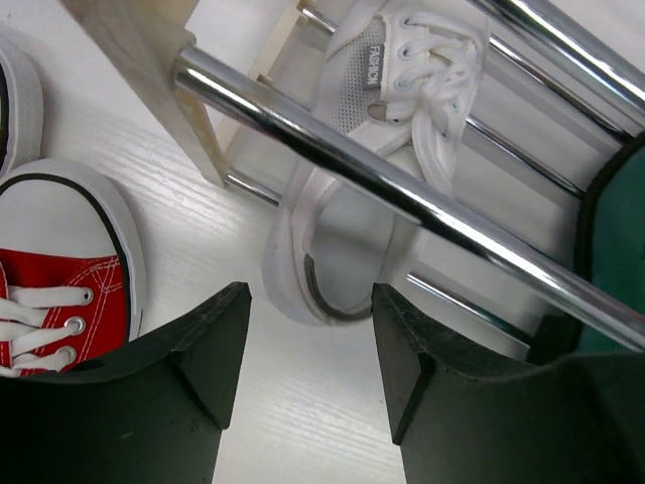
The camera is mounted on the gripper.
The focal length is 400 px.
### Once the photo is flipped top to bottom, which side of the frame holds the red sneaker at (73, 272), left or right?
Left

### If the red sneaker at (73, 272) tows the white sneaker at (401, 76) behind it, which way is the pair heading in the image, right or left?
Left

